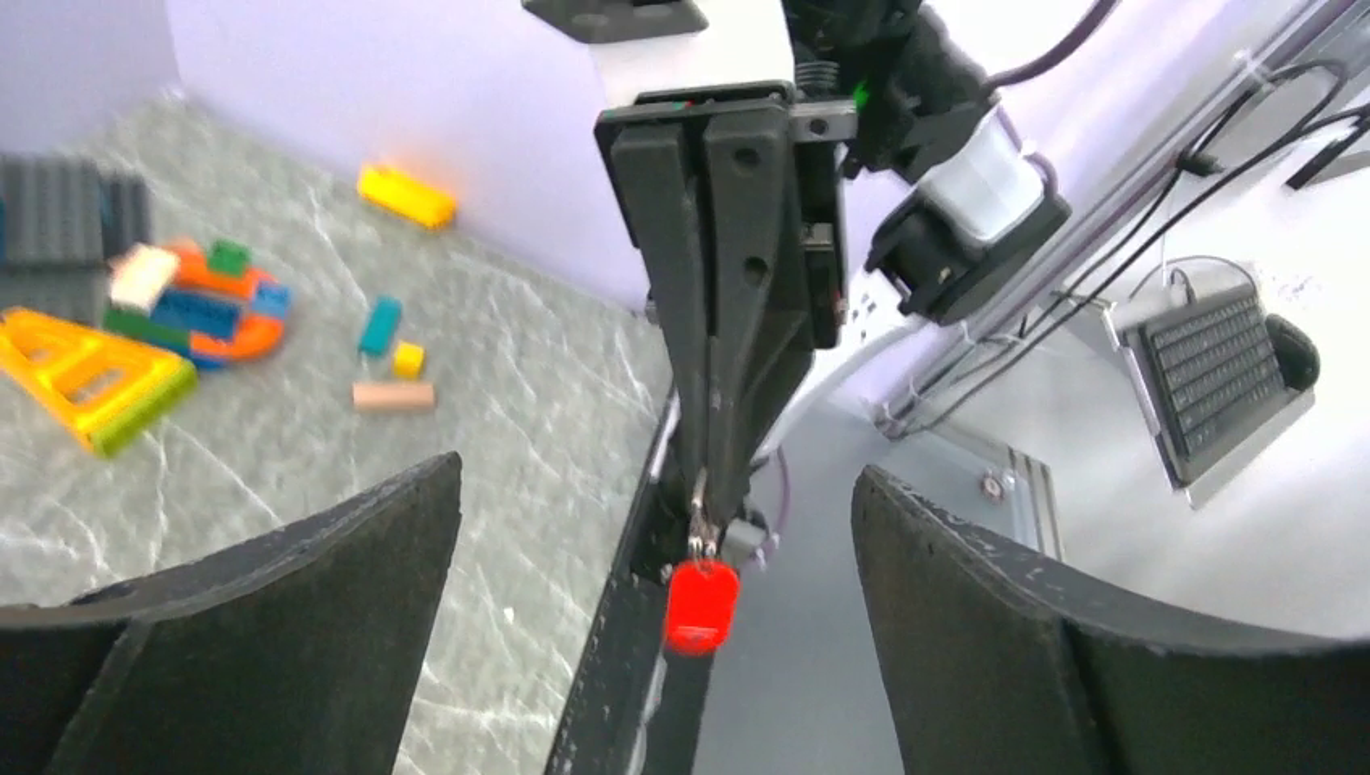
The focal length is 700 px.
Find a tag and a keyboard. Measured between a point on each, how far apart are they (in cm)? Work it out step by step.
Tag: at (706, 585), depth ≈ 22.2 cm
Keyboard: at (1206, 347), depth ≈ 67.1 cm
Offset across the image ≈ 51.2 cm
Depth offset = 67.1 - 22.2 = 44.9 cm
Straight-line distance = sqrt(offset across the image^2 + depth offset^2) = sqrt(51.2^2 + 44.9^2) = 68.1 cm
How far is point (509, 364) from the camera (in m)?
0.787
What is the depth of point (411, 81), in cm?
79.2
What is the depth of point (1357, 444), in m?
1.069
